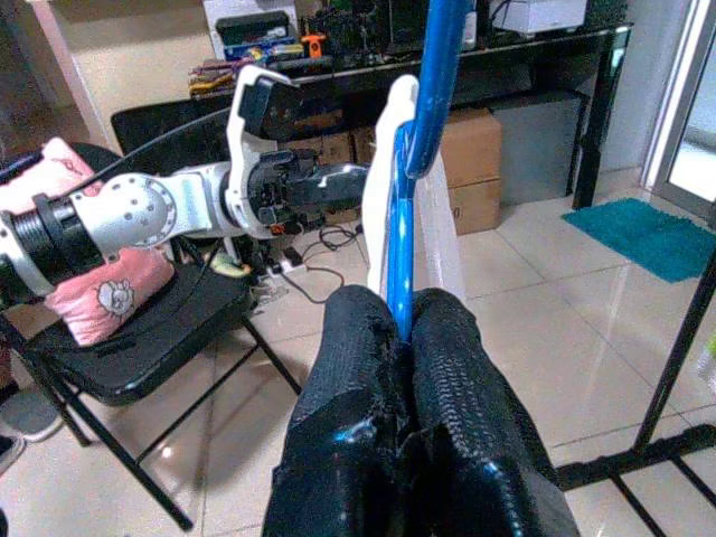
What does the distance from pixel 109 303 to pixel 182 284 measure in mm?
158

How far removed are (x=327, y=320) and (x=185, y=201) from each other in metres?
0.302

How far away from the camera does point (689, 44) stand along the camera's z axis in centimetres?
155.7

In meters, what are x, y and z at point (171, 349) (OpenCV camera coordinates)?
(-0.355, 0.164, 0.877)

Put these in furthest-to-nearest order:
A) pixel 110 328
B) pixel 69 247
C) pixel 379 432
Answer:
pixel 110 328
pixel 69 247
pixel 379 432

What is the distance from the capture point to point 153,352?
0.874 metres

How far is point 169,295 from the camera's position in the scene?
3.270 feet

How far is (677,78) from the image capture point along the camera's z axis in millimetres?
1618

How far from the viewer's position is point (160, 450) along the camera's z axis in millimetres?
1135

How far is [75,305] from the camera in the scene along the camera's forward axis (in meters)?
0.892

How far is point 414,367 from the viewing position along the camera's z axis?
7.4cm

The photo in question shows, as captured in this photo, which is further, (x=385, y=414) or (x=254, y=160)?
(x=254, y=160)

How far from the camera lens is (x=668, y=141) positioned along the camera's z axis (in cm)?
169.3

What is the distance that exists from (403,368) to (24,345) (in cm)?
107.3

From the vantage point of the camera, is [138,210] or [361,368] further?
[138,210]

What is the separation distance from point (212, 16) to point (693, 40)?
1.677 metres

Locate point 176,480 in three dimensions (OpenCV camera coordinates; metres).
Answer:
(-0.419, 0.508, 1.060)

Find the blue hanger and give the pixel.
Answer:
(410, 169)
